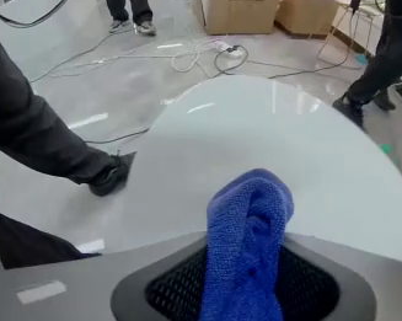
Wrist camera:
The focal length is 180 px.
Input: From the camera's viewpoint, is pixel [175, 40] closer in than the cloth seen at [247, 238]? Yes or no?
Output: no
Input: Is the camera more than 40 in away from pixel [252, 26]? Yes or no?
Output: yes
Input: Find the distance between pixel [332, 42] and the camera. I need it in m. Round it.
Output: 1.33 m
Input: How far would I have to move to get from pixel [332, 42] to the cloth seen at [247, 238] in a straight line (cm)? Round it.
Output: 216 cm
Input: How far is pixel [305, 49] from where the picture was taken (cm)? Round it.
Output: 122 cm
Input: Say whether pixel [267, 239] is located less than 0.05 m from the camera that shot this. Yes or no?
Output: no
